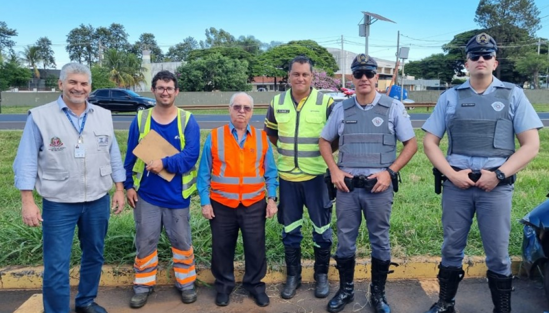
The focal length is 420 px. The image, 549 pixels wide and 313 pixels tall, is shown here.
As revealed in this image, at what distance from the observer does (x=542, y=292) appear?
3701mm

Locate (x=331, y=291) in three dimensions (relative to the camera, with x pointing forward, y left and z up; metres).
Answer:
(3.81, -0.52, -1.22)

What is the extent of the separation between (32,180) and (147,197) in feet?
2.78

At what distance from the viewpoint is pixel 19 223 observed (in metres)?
4.67

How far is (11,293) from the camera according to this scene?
3803 millimetres

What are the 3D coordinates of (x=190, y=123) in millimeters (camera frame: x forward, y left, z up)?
(3553, 708, 278)

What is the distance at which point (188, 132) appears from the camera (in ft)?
11.6

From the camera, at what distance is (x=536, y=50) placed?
5209cm

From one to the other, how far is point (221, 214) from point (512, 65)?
193 feet

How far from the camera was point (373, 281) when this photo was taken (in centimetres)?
349

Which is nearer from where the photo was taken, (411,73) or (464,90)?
(464,90)

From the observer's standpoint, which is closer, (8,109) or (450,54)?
(8,109)

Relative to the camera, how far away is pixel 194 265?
391cm

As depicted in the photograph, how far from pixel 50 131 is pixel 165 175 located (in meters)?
0.89

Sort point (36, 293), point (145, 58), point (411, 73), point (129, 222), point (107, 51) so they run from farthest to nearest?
point (411, 73) > point (145, 58) > point (107, 51) > point (129, 222) > point (36, 293)

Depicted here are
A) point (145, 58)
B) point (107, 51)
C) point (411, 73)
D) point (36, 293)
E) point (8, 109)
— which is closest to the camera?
point (36, 293)

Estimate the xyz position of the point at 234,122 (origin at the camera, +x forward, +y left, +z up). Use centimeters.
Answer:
(345, 32, 28)

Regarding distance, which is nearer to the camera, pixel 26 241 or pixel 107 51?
pixel 26 241

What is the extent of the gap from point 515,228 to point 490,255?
1.63 m

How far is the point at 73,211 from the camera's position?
3.08 meters

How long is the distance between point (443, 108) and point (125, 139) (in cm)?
843

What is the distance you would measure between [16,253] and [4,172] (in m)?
3.96

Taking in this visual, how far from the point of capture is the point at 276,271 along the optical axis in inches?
159
